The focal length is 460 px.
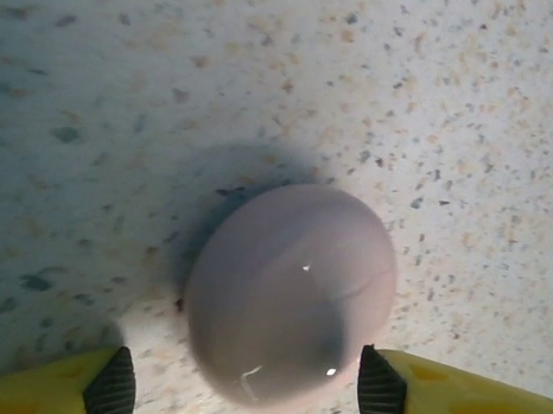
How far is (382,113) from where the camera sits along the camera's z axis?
0.371ft

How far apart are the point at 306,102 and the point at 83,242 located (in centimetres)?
5.4

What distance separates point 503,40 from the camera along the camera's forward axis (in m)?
0.132

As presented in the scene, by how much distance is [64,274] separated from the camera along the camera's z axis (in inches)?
3.15

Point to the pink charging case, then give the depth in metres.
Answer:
[290,295], 0.085 metres

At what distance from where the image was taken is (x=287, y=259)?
8.5 centimetres

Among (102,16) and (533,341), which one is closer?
(102,16)

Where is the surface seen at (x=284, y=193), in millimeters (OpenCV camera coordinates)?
(1, -3, 92)

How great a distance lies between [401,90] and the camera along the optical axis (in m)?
0.115

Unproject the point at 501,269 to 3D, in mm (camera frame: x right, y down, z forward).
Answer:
(78, 22, 168)

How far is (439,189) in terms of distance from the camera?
0.135m

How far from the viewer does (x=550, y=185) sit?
0.558ft

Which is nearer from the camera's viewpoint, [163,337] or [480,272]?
[163,337]

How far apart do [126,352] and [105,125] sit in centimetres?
4.3

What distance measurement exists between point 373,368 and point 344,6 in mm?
73

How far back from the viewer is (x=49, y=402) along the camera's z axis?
0.063 metres

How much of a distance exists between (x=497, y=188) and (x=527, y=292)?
0.058 meters

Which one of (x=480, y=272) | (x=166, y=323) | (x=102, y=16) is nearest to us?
(x=102, y=16)
